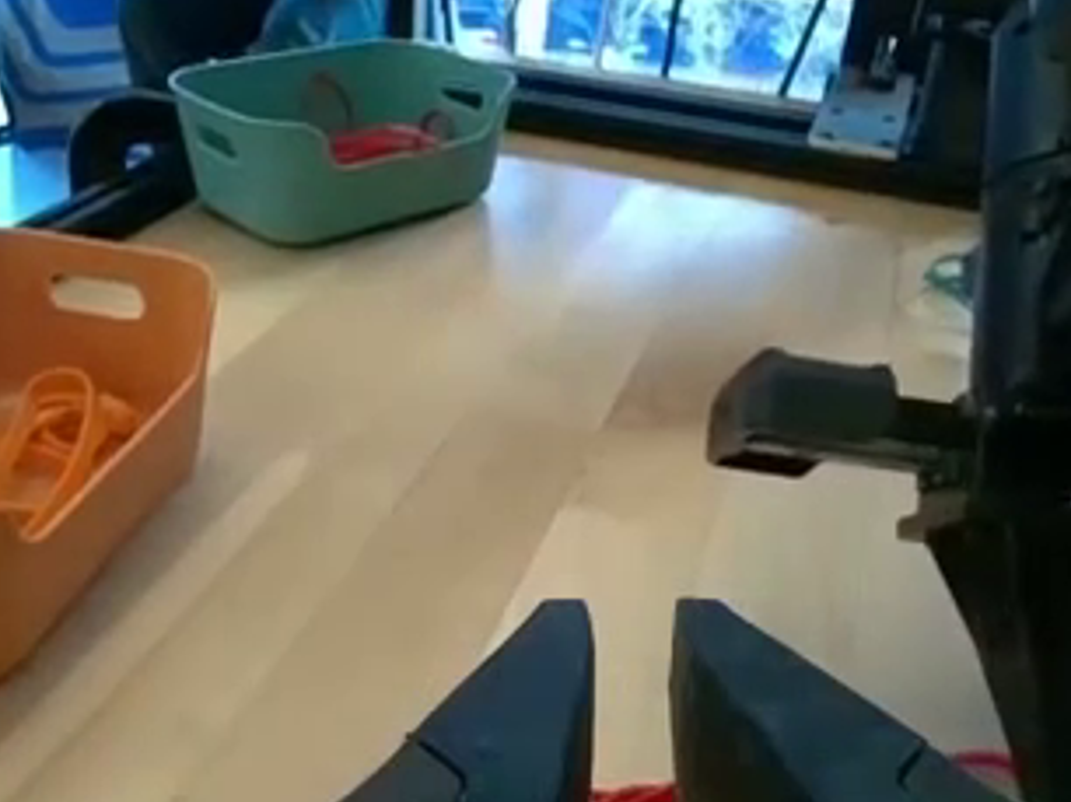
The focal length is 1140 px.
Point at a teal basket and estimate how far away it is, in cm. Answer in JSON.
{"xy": [267, 176], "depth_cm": 49.2}
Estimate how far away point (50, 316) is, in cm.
36.3
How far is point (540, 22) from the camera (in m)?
1.107
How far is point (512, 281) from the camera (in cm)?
49.4
